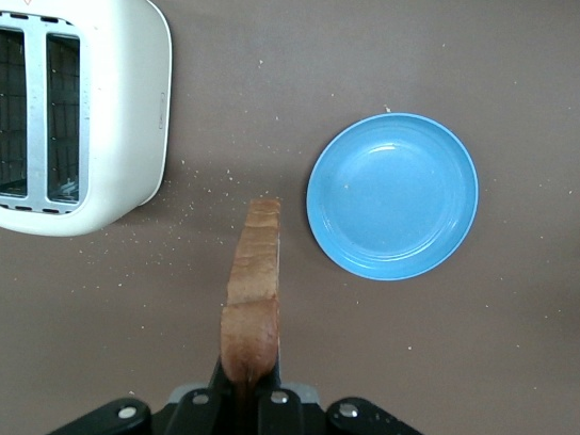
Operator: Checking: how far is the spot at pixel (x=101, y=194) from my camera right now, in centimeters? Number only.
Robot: 32.5
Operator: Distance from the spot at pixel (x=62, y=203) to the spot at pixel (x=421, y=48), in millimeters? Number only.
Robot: 402
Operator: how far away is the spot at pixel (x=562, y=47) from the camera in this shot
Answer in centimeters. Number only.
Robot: 47.2
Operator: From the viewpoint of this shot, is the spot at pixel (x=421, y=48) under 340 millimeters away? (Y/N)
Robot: N
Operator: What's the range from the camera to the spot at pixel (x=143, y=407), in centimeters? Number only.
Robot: 11.2
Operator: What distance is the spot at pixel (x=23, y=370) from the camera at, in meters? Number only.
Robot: 0.542
